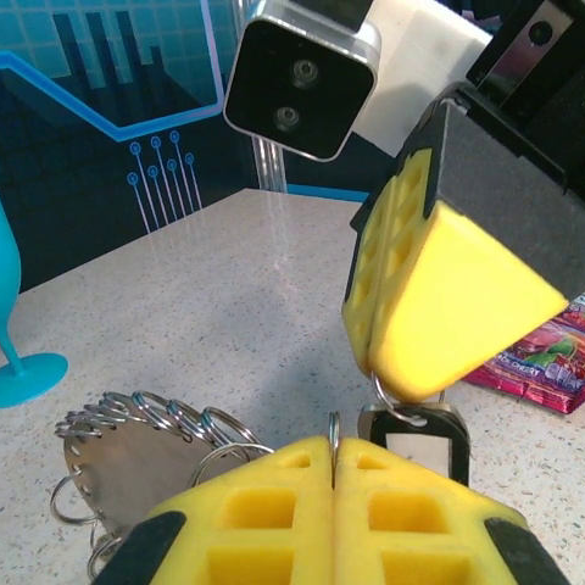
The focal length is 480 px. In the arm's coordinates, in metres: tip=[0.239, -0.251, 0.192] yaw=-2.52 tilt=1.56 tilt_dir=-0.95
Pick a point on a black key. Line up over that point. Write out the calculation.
Black key: pixel (416, 449)
Going straight down, the gripper lands: below the image
Gap right in the image ~ 0.017 m
Gap up in the image ~ 0.007 m
Image right, in the arm's axes = (cos(yaw), sin(yaw)) = (cos(-2.52), sin(-2.52)) = (-0.813, -0.582)
Image up, in the arm's axes = (-sin(yaw), cos(yaw)) = (0.582, -0.813)
Move = gap right * image right + gap up * image up = 0.017 * (-0.813, -0.582) + 0.007 * (0.582, -0.813) = (-0.010, -0.016) m
Goal = tip + move = (0.239, -0.251) + (-0.010, -0.016) = (0.229, -0.267) m
Distance to move = sqrt((-0.010)**2 + (-0.016)**2) = 0.019 m
Lined up to begin with (within 0.02 m)? 0.019 < 0.02, so yes
